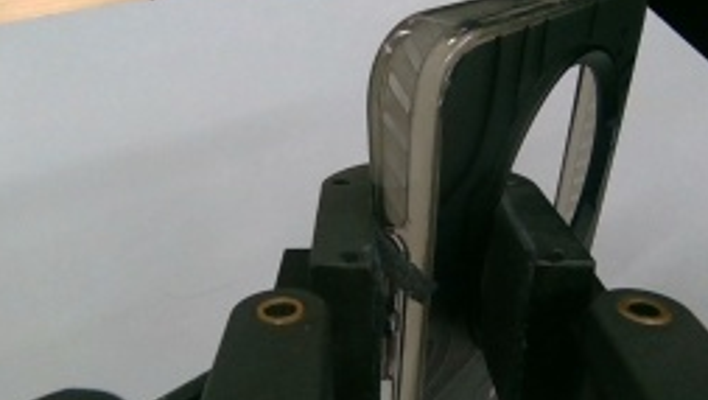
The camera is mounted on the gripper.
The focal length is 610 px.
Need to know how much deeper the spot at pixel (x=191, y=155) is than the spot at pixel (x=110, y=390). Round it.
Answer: 7 cm.
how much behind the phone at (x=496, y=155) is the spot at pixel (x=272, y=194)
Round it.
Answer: 21 cm.
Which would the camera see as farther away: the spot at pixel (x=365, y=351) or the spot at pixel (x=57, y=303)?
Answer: The spot at pixel (x=57, y=303).
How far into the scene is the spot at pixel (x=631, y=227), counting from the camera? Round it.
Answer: 36 cm.
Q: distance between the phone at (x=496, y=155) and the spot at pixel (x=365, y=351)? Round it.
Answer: 3 cm.
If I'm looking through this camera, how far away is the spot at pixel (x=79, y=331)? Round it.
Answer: 24 cm.
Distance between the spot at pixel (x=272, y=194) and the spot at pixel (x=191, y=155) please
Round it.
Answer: 4 cm.
